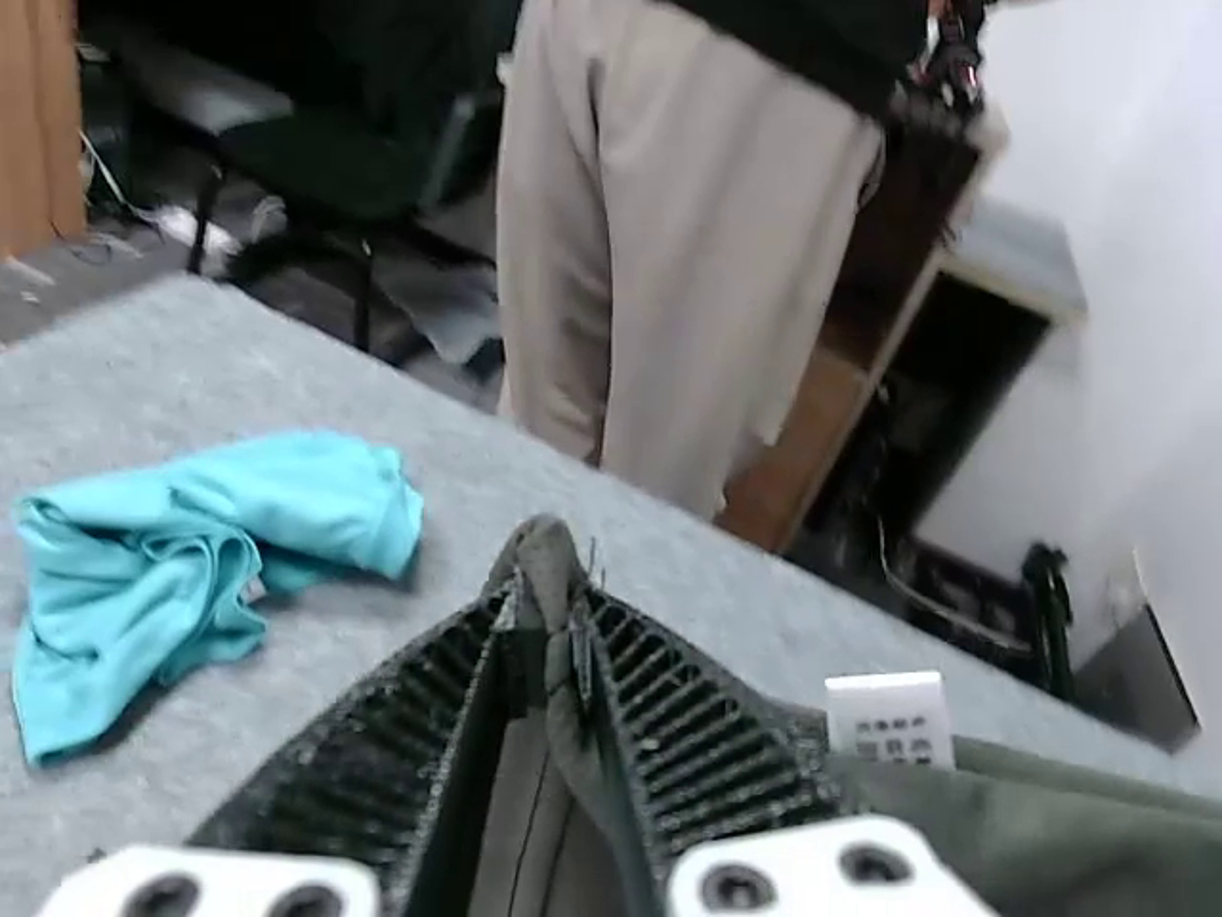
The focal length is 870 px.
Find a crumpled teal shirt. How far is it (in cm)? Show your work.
Location: (193, 545)
Edges: (139, 468), (240, 656)
Size in pixels = √((240 − 139)² + (656 − 468)²) = 213 px
True size ≈ 11.7 cm
Depth = focal length × true size / size in pixels = 870 × 11.7 / 213 = 47.8 cm
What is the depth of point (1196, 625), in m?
1.09
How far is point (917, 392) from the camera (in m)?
1.43
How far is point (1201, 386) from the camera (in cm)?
120.6
